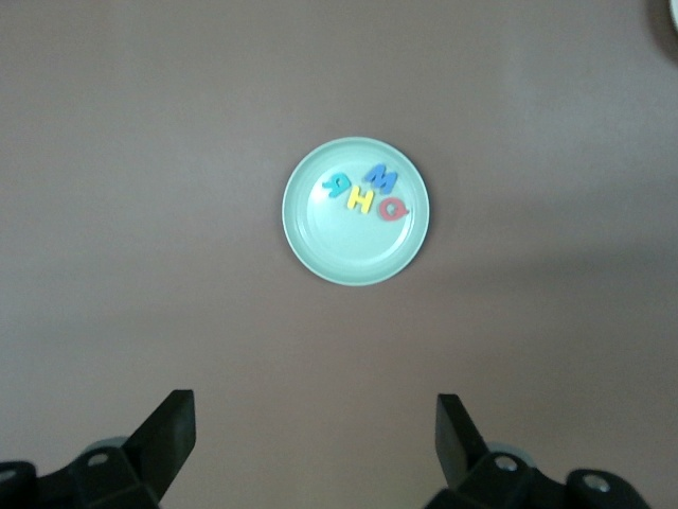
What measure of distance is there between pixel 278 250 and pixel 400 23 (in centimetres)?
34.9

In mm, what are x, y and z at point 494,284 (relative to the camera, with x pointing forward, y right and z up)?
(583, 216, -36)

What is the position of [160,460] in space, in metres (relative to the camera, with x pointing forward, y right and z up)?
(0.124, -0.056, -0.062)

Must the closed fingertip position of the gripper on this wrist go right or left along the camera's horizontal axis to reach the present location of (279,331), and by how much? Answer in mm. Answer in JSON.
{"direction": "left", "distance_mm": 85}

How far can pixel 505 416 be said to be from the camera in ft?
2.010

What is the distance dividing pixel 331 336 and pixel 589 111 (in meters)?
0.468

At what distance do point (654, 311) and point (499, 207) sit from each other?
0.867ft

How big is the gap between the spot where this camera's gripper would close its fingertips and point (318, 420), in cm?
51.1

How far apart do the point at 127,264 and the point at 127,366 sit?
16.5 cm

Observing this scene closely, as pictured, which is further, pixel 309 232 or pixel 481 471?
pixel 309 232

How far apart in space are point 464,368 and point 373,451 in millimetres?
194

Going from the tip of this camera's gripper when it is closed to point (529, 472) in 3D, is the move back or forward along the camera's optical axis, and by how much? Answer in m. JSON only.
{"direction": "back", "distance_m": 0.062}

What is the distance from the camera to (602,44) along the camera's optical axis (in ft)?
1.713

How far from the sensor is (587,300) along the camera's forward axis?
0.576 m

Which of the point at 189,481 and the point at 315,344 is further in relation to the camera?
the point at 189,481

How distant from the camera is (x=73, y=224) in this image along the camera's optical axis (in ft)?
2.031

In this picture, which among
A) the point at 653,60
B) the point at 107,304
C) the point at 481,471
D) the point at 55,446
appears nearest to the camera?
the point at 481,471

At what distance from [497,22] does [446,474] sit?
1.870ft

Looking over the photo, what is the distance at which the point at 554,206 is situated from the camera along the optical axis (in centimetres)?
55.9

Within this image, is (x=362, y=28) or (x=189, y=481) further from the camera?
(x=189, y=481)

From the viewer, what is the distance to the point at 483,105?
54.5cm

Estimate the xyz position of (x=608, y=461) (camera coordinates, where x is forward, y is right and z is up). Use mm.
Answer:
(611, 400, -304)

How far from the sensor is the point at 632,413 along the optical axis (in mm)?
597

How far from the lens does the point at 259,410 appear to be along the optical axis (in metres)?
0.644

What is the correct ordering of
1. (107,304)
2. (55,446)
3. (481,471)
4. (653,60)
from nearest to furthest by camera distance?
(481,471) → (653,60) → (107,304) → (55,446)

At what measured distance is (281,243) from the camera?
59.8cm

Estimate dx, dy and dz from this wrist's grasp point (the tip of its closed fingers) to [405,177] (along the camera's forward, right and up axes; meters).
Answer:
(0.392, 0.095, 0.172)
